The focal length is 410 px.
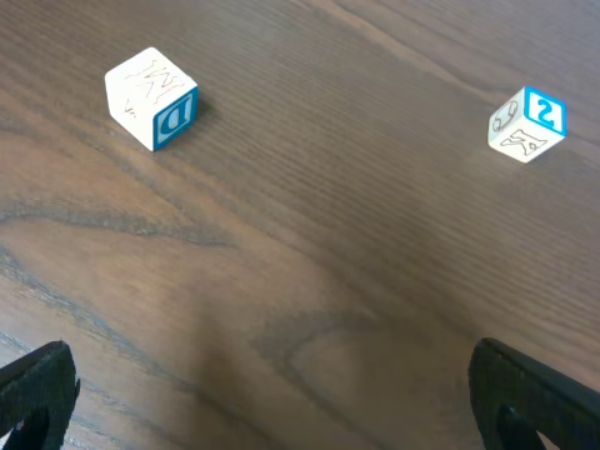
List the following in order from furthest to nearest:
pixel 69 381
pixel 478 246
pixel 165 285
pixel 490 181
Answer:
1. pixel 490 181
2. pixel 478 246
3. pixel 165 285
4. pixel 69 381

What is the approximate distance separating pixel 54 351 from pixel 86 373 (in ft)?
0.255

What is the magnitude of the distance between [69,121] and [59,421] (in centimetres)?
15.1

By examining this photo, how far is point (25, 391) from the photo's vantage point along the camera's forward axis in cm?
7.4

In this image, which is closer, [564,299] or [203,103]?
[203,103]

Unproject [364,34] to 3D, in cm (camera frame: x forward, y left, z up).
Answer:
(28.2, -4.4, 13.1)

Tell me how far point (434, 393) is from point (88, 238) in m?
0.172

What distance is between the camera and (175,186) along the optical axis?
193mm

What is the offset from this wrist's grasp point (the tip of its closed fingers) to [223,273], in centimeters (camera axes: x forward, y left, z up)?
(8.9, 2.7, 1.2)

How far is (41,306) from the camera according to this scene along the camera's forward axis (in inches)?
6.05

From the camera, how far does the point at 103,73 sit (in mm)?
205

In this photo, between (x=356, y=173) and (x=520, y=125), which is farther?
(x=520, y=125)

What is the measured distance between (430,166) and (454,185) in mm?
18

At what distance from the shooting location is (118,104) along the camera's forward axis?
183 millimetres

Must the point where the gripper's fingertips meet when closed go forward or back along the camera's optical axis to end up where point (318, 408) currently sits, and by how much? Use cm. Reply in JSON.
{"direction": "forward", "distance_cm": 7.9}

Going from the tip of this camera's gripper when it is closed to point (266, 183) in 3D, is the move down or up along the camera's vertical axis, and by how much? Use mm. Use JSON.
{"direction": "up", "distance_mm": 56}

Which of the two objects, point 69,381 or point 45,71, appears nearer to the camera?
point 69,381

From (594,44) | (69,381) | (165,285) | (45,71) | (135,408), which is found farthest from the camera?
(594,44)

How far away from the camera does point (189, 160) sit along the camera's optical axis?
0.659 feet

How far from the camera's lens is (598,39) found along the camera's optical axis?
0.377 m

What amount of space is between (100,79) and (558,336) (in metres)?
0.279

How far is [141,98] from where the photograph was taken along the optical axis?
0.553 ft

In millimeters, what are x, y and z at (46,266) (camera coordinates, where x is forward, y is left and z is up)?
(160, 105, -17)

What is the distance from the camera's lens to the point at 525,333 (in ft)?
0.731

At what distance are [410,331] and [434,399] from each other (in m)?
0.031

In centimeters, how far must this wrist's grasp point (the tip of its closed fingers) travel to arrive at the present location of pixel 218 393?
8.0

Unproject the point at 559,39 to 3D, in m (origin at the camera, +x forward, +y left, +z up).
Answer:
(0.357, -0.218, 0.157)
